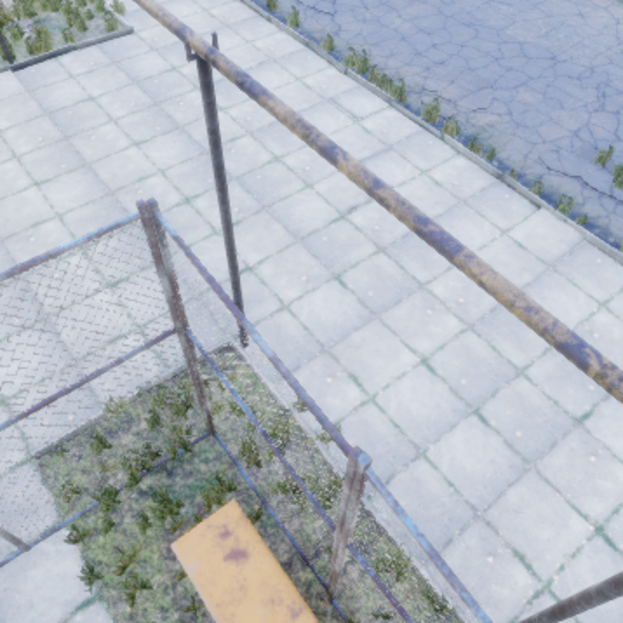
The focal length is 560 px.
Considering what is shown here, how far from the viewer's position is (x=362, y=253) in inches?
369

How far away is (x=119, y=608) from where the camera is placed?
6.16 m

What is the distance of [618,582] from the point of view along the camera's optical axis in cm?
352

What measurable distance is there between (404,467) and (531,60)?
10.8 m

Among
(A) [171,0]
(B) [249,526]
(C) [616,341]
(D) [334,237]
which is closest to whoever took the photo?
(B) [249,526]

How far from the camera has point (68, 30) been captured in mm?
13077

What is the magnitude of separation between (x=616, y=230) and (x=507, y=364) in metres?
3.76

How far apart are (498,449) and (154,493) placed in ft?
14.3

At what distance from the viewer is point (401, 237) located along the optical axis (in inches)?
378

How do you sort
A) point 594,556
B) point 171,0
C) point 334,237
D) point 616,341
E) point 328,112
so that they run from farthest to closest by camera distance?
point 171,0 → point 328,112 → point 334,237 → point 616,341 → point 594,556

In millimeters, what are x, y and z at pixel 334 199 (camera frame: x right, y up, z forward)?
(437, 2056, 10132)

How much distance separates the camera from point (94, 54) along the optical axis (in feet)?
42.5

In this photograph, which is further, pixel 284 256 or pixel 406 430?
pixel 284 256

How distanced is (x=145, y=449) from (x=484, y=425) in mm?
4398

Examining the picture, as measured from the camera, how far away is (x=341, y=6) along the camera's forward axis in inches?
575

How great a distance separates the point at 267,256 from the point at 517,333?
4.15 meters

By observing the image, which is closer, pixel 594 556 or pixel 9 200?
pixel 594 556

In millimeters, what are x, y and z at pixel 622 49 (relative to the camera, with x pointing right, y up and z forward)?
(7633, 6438, 13521)

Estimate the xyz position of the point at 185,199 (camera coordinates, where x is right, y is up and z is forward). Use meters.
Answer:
(-2.27, 2.04, 10.08)

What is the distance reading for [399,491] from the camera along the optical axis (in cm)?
697

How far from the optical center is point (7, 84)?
477 inches

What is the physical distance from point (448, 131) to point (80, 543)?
9575 mm

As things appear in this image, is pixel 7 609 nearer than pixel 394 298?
Yes
